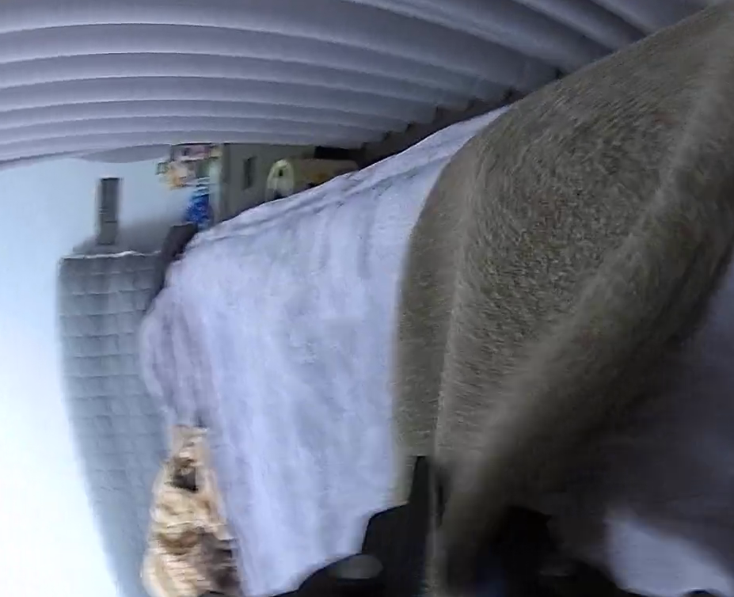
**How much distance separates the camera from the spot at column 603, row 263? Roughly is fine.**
0.10 m

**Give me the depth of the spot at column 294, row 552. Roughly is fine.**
0.47 m

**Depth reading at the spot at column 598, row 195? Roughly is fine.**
0.10 m

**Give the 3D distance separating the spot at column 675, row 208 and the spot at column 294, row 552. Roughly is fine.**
0.50 m

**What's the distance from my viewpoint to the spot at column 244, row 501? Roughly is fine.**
0.74 m

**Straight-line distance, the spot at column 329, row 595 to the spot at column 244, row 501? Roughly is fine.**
0.76 m

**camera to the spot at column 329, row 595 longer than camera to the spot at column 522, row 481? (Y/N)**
N

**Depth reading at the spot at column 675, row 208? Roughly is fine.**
0.09 m

